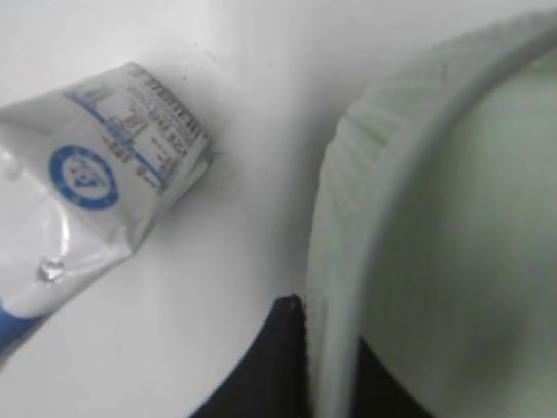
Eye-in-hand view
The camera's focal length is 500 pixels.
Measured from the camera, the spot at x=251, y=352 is 9.2 cm away.
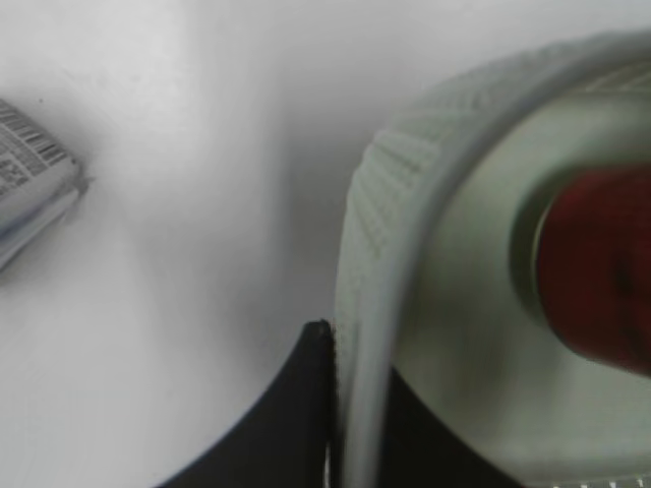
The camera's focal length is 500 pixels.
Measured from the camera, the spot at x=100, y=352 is 19.8 cm away.
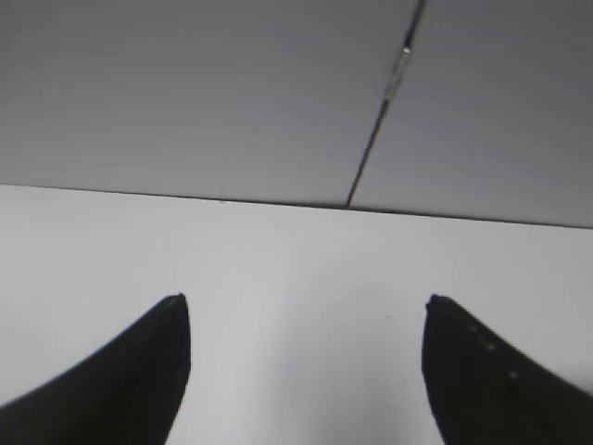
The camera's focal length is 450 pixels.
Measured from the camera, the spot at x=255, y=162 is 38.3 cm away.
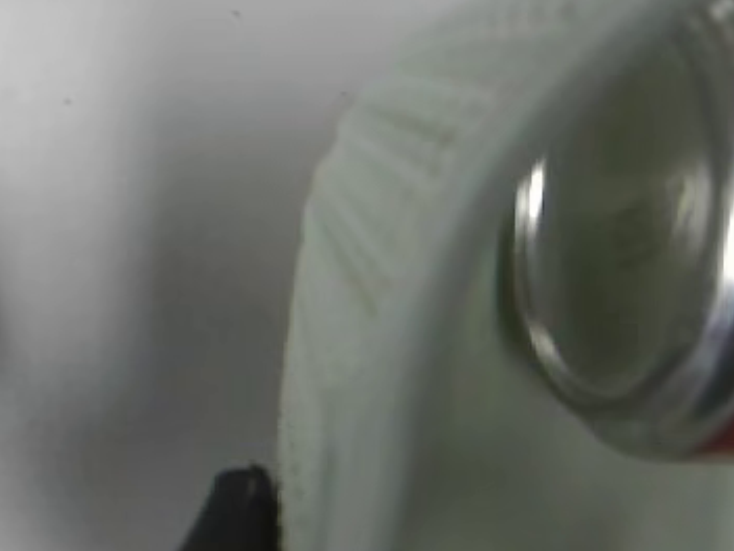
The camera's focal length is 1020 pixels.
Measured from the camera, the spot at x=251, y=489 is 11.1 cm away.
